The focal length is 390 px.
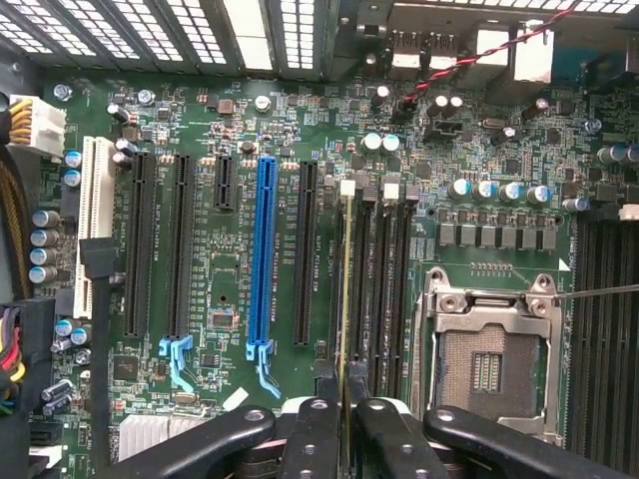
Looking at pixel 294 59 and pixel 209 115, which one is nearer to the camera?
pixel 294 59

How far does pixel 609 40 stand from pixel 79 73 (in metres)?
0.256

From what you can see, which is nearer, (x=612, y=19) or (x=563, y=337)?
(x=612, y=19)

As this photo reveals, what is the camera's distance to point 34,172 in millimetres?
190

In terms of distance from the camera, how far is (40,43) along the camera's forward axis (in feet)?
0.572

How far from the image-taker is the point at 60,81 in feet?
0.644

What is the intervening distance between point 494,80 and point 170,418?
0.750 feet

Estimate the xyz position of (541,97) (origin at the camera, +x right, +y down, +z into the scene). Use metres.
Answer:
(0.115, -0.076, 0.201)

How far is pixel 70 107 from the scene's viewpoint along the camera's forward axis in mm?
196

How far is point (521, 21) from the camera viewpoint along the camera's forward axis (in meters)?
0.170

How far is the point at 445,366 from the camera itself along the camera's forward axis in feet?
0.645

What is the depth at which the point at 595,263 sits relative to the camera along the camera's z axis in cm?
20.1

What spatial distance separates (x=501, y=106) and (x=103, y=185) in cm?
20.2

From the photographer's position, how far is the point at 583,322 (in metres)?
0.196

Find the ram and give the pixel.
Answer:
[346, 300]

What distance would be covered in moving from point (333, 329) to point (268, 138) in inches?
4.01

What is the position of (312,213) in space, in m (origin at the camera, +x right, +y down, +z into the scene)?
(-0.003, -0.015, 0.192)

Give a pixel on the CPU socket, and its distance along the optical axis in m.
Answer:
(494, 364), 0.198 m
